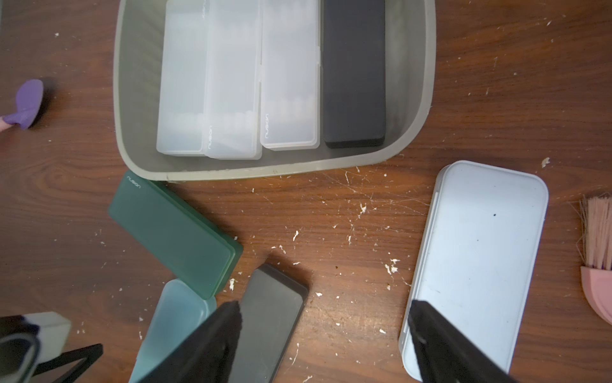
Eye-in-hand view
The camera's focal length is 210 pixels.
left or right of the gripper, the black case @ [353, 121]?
right
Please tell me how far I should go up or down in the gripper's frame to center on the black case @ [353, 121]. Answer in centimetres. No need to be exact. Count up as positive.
5
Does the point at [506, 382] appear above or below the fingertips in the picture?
below
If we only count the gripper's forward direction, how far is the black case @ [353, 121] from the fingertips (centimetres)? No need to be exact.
17
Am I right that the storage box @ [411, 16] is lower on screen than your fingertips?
no
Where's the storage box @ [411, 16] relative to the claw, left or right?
right
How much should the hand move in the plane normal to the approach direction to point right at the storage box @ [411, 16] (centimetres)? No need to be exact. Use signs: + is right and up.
10, 14
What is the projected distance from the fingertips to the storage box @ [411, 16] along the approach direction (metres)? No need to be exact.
0.21
